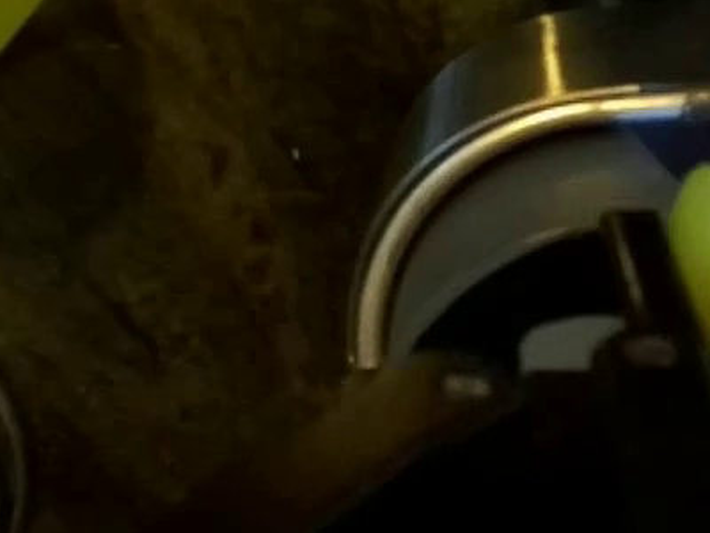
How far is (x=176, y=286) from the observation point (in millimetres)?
362

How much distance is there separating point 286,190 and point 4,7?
9.7 centimetres

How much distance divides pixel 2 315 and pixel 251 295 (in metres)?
0.070

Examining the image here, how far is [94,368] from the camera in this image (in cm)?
37.4

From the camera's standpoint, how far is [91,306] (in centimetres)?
36.7

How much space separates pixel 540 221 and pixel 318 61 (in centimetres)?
15.2

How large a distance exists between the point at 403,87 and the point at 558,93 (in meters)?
0.126

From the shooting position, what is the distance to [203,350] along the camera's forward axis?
1.208 ft

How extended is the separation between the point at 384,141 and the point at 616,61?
0.405 feet

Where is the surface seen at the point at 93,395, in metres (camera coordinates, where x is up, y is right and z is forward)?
(-0.036, -0.073, 0.377)

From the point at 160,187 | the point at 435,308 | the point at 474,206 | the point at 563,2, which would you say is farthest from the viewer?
the point at 160,187

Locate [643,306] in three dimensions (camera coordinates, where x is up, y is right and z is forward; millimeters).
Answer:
(-4, 31, 140)

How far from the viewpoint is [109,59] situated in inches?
13.33

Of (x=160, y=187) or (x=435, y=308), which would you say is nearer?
(x=435, y=308)

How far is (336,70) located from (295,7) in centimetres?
1.9

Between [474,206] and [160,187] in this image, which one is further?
[160,187]

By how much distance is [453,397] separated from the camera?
0.118 meters

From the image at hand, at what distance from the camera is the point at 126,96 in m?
0.342

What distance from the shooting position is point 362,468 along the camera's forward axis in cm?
10.9

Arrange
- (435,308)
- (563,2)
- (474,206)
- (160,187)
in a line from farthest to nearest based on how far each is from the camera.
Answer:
(160,187), (563,2), (474,206), (435,308)

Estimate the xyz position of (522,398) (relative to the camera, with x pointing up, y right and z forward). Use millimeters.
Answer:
(-12, 16, 122)

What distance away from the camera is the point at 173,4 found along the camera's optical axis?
331 mm

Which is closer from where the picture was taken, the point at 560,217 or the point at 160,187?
the point at 560,217
